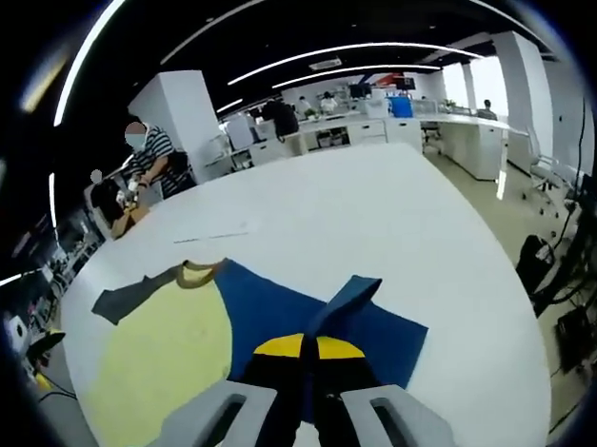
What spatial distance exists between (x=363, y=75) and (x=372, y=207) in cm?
606.0

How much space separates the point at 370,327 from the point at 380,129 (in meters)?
2.094

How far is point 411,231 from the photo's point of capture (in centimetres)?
25.2

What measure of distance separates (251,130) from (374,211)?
92.20 inches

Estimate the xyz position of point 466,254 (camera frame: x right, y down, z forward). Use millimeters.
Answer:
(202, 32, 179)

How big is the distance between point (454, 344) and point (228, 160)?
343.3 centimetres

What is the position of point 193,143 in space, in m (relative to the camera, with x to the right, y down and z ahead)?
(-1.547, -1.221, 2.536)

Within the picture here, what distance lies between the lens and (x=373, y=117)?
1796 mm

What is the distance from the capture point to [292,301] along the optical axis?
22.5 centimetres

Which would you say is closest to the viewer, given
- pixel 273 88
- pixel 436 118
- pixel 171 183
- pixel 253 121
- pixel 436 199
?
pixel 436 199

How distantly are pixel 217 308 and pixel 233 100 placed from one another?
6.472m

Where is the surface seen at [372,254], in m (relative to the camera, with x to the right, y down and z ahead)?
(0.095, 0.039, 0.245)

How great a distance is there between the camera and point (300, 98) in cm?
514.0

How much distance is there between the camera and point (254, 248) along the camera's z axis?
0.357 meters

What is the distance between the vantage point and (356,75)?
4426mm

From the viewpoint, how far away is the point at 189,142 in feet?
8.132

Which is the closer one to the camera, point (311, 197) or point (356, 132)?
point (311, 197)

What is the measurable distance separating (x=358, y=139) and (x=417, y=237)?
1967mm

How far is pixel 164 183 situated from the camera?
133.7 cm

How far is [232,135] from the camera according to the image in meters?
2.298

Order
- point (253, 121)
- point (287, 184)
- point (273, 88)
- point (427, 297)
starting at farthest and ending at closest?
point (273, 88) → point (253, 121) → point (287, 184) → point (427, 297)

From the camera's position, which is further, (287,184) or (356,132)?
(356,132)

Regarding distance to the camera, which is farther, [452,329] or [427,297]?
[427,297]
